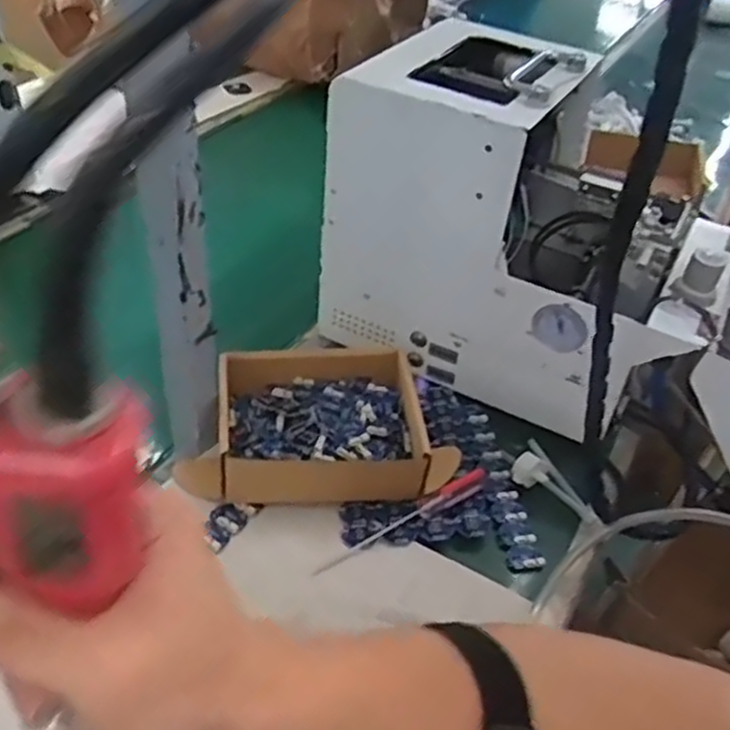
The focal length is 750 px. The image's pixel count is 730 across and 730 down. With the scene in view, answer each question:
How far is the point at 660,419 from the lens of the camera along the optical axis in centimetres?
65.2

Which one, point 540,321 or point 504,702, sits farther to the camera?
point 540,321

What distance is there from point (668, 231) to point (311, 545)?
0.38 m

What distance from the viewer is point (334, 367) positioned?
67.6cm

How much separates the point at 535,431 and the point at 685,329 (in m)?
0.16

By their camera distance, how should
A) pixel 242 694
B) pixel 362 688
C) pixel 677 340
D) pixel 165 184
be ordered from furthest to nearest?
pixel 677 340 → pixel 165 184 → pixel 362 688 → pixel 242 694

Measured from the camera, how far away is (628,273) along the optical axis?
59.2 cm

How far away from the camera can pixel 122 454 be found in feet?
0.65

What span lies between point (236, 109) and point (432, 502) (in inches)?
31.30

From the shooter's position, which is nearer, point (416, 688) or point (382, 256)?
point (416, 688)

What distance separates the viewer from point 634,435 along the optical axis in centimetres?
69.5

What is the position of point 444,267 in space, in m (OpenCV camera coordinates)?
(0.066, -0.081, 0.632)

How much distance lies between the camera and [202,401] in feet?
1.93

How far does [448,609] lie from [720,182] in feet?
3.15

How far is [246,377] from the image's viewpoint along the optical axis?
67.2cm

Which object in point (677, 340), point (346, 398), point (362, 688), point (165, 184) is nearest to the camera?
point (362, 688)

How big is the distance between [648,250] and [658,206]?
4.7 cm

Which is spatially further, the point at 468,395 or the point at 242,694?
the point at 468,395

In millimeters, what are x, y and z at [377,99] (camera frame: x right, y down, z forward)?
(10, -200, 572)

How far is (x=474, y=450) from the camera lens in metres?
0.65

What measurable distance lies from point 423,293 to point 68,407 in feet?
1.66

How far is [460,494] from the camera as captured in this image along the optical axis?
601mm

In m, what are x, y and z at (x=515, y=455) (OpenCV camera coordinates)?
(0.133, 0.081, 0.663)
